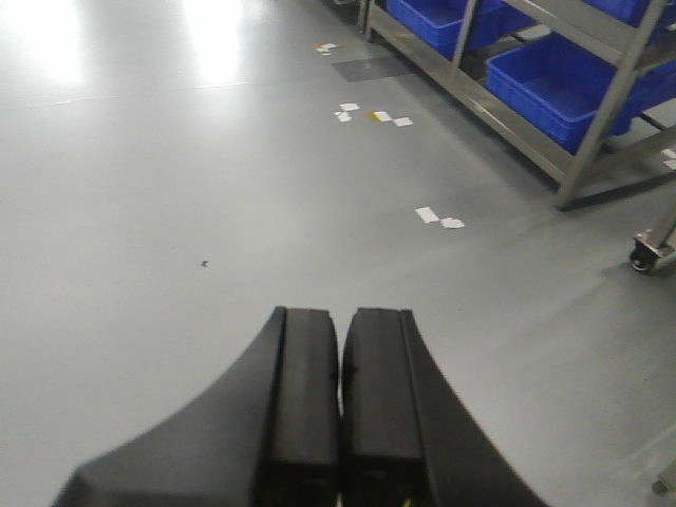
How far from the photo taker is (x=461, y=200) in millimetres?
1653

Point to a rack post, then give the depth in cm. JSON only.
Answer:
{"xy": [601, 127], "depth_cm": 145.7}

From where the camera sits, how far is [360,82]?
7.062 feet

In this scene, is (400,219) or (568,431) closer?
(568,431)

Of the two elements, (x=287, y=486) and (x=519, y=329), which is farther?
(x=519, y=329)

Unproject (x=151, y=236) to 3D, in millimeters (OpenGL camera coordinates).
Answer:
(-481, -16, -1442)

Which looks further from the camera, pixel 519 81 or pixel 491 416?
pixel 519 81

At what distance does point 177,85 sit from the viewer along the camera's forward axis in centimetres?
202.8

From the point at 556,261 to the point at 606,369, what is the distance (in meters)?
0.345

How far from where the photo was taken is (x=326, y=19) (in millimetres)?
2571

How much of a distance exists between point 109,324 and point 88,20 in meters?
1.718

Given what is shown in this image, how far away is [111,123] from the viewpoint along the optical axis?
181.2 cm

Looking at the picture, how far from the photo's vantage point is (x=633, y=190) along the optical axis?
1.746 m

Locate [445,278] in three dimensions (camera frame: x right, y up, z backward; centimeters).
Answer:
(32.3, -13.0, -141.0)

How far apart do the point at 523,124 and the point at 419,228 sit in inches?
20.95

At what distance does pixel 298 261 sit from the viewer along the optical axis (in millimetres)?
1413

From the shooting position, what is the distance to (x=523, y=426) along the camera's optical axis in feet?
3.674

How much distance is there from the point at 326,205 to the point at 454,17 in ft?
3.654

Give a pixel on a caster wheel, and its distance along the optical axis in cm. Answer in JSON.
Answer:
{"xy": [643, 254], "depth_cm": 146.3}
